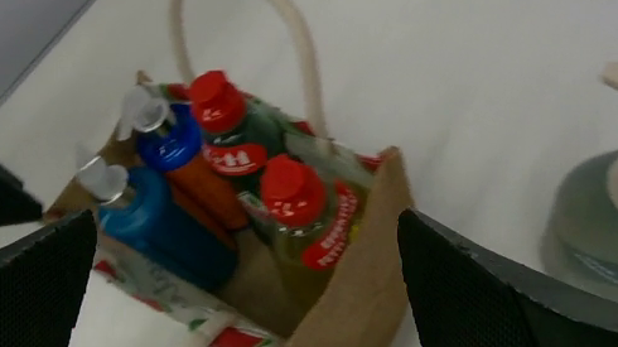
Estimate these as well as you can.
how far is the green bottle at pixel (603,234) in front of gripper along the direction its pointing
Around 0.045 m forward.
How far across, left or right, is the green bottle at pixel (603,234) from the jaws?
0.179 m to the right or so.
